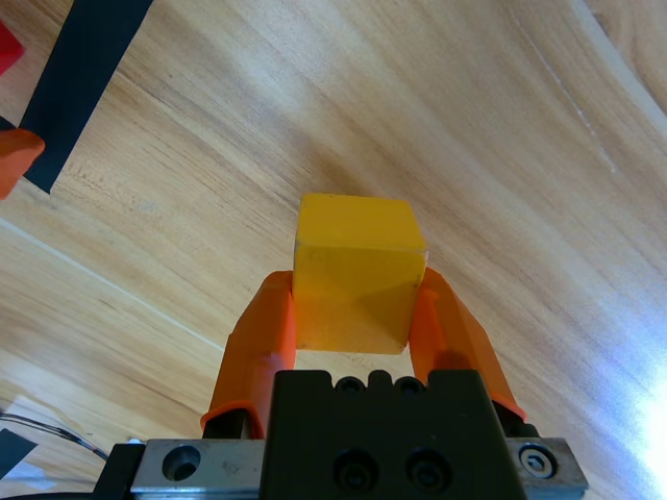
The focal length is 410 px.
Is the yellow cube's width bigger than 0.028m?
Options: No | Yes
Yes
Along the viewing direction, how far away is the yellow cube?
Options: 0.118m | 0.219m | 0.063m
0.118m
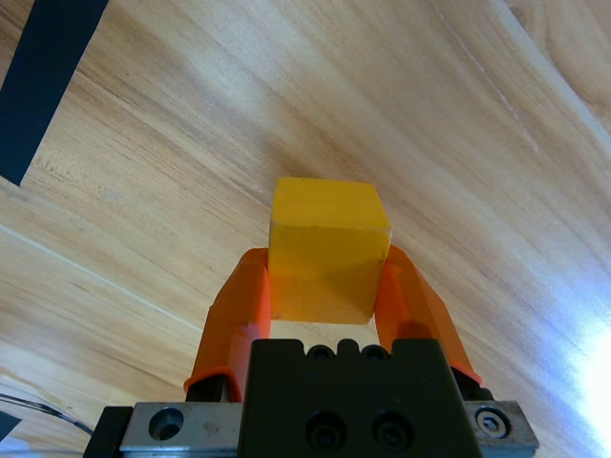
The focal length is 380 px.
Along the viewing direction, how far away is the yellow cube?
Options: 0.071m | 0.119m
0.119m
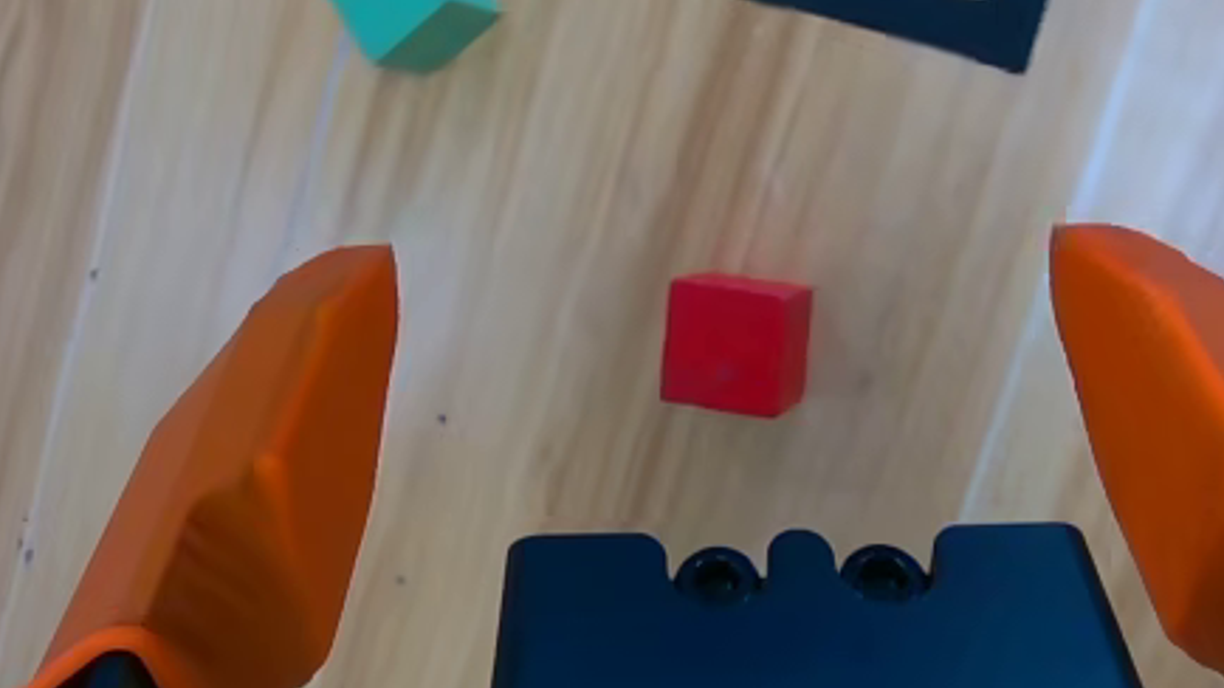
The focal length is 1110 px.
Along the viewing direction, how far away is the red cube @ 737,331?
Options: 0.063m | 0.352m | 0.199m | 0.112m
0.352m
